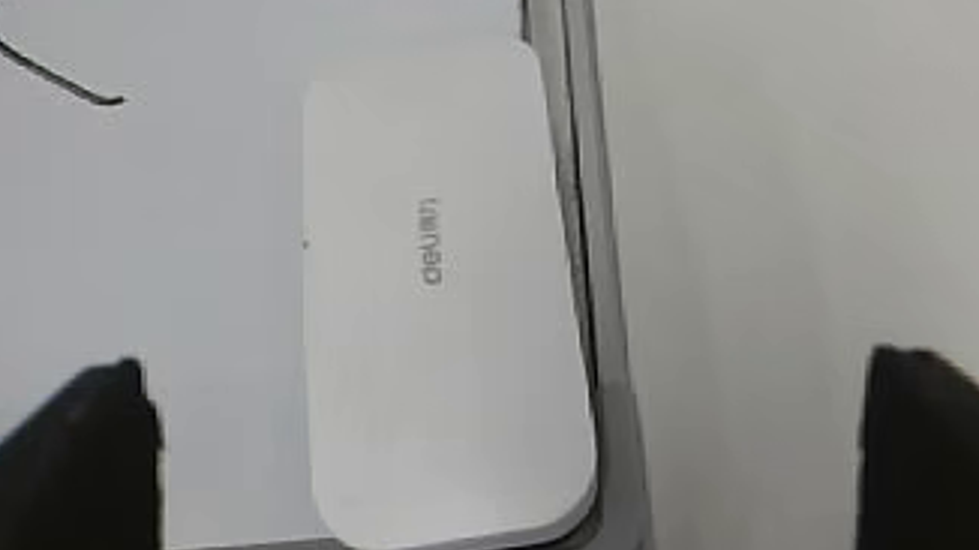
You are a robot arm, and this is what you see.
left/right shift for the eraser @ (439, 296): Left 1.1cm
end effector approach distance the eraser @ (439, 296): 19.5cm
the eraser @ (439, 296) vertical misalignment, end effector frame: Down 9.8cm
